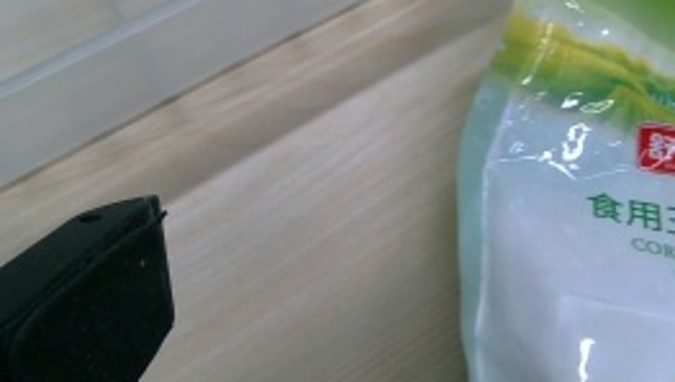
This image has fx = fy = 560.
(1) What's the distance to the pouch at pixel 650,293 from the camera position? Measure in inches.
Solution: That's 5.7 in.
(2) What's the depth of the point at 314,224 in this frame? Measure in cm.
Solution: Close to 18.6 cm.
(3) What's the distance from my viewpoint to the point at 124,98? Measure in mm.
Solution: Close to 178 mm.
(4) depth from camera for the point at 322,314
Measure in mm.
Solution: Estimated at 176 mm.
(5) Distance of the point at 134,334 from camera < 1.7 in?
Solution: nope
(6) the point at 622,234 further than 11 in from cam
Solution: nope
